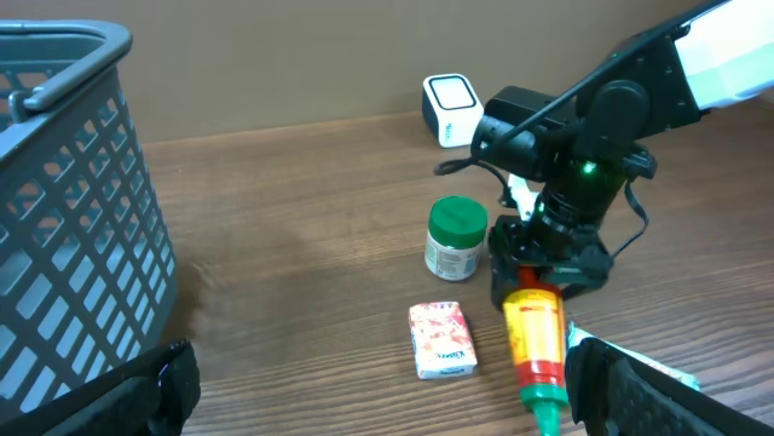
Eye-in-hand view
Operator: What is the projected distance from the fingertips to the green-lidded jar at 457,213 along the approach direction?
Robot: 13.2 in
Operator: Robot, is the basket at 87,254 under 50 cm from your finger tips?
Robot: yes
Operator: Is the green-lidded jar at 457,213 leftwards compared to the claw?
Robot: no
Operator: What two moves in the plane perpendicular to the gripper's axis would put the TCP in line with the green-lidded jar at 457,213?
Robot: right 3.1 in, down 4.7 in
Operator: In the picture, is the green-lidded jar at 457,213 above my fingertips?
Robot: yes
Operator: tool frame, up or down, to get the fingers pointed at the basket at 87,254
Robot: down
